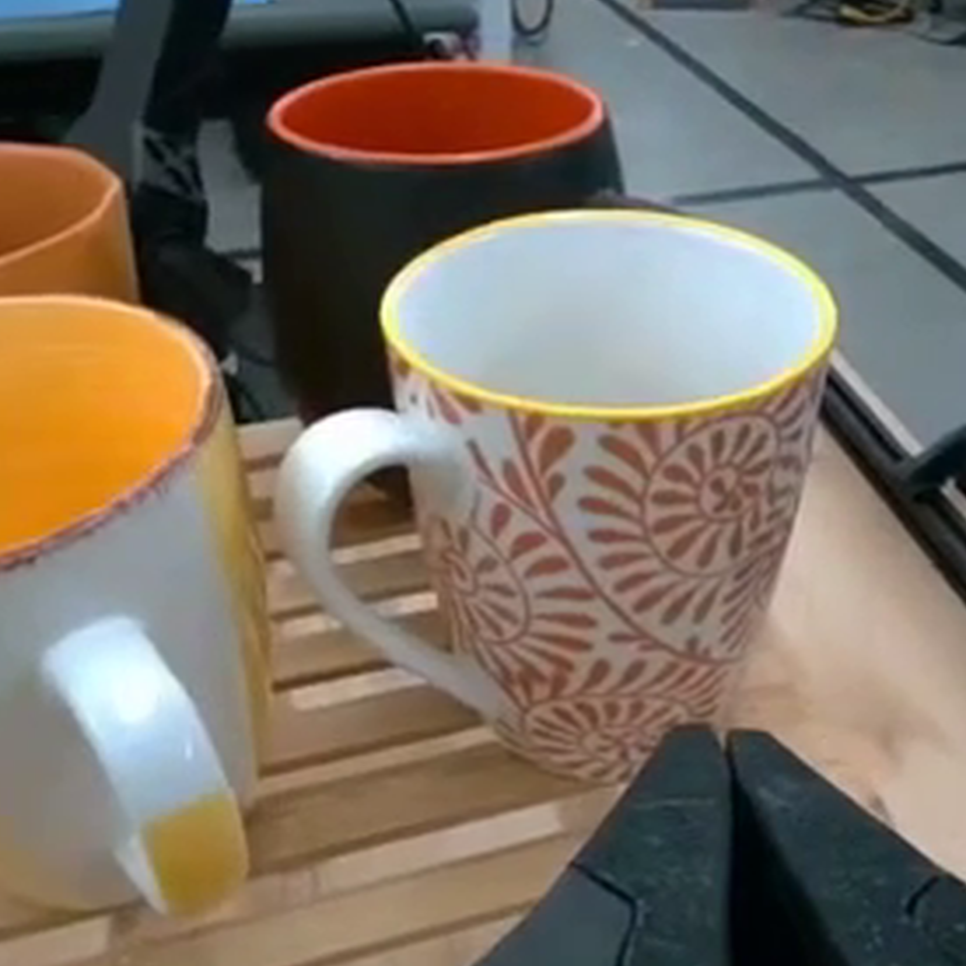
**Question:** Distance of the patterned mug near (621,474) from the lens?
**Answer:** Roughly 19.3 cm.

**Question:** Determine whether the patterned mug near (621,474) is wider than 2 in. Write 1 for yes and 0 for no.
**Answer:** 1

